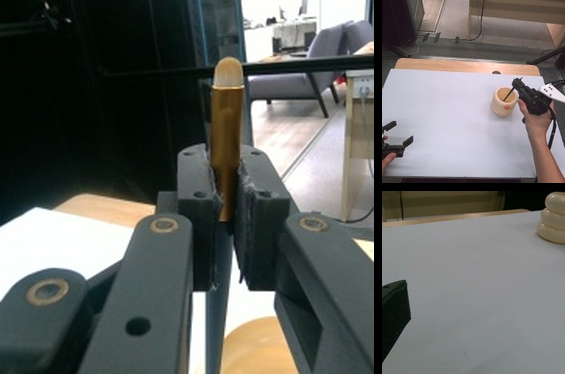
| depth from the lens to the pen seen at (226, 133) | 10 centimeters. |
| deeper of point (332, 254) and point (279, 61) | Point (279, 61). |
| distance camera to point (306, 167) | 220 centimeters. |
